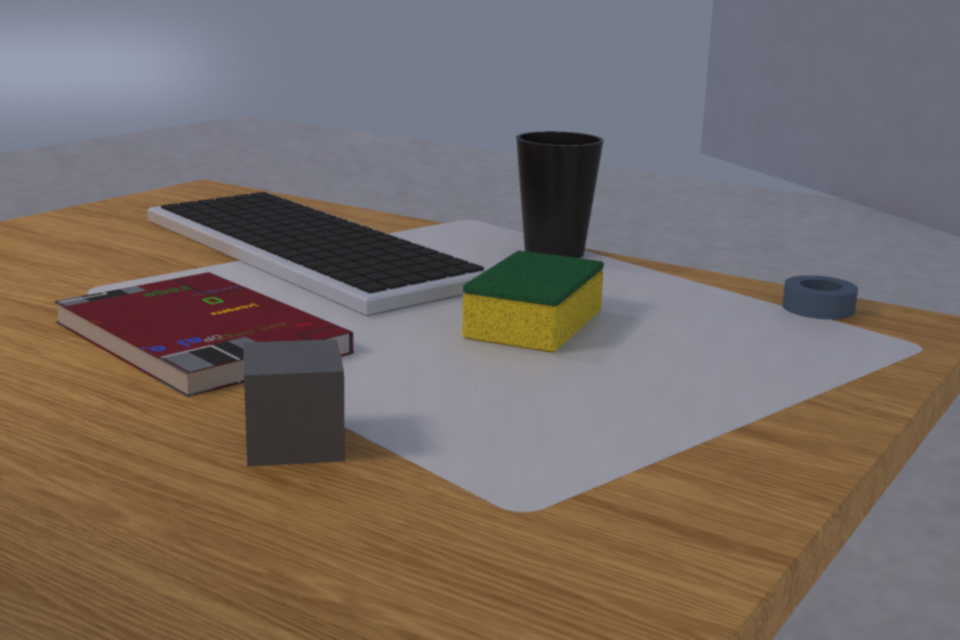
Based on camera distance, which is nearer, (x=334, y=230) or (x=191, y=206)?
(x=334, y=230)

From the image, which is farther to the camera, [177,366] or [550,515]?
[177,366]

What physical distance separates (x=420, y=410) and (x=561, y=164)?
36.2cm

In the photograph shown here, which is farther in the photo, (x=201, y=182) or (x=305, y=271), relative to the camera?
(x=201, y=182)

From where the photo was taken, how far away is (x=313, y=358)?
641 mm

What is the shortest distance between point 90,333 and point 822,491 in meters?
0.485

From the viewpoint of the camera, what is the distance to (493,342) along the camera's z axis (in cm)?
82.6

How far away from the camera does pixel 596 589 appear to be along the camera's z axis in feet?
1.712

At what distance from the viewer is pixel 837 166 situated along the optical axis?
5243 mm

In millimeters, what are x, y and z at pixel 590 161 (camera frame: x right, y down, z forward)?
(93, -134, 1013)

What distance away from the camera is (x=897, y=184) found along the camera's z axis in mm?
4906

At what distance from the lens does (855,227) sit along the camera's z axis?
472.2 cm

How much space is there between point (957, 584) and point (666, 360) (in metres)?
1.562

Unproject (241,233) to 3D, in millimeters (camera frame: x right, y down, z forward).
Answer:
(-206, -75, 1032)

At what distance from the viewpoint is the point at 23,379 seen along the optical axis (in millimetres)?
740

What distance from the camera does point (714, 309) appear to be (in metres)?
0.916

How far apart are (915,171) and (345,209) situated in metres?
4.089
